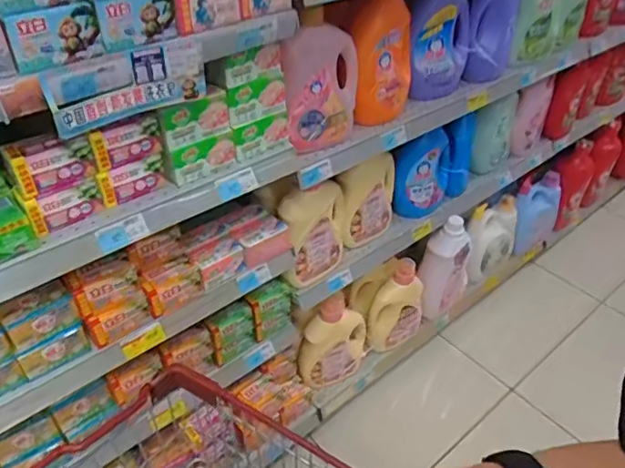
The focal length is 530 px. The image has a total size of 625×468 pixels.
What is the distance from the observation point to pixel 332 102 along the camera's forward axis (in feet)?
3.369

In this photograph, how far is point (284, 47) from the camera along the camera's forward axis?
89.9cm

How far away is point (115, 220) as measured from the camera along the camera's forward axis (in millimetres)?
819

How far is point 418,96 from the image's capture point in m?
1.200

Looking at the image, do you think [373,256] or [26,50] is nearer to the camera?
[26,50]

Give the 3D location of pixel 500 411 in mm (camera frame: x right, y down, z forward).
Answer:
(536, 505, 1511)

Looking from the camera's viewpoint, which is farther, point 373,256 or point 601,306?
point 601,306

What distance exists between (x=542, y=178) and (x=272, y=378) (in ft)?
3.200

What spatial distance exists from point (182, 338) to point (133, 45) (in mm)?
598

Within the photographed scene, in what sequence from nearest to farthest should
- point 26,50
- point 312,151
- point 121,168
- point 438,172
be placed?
1. point 26,50
2. point 121,168
3. point 312,151
4. point 438,172

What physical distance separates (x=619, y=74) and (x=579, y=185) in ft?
1.219

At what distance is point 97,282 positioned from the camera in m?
0.877

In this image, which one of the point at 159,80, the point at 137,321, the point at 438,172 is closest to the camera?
the point at 159,80

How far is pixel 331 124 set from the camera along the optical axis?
3.480 ft

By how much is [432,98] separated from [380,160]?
0.181 meters

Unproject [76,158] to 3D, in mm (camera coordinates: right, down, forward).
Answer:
(-349, -111, 782)

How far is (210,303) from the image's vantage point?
1.077m

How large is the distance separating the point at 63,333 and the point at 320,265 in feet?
1.848

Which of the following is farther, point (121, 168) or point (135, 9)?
point (121, 168)

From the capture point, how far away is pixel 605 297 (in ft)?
5.576

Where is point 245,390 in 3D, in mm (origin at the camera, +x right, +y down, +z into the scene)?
(-158, 369, 1254)

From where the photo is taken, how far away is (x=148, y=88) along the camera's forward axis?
2.419ft

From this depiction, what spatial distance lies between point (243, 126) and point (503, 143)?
0.784 metres
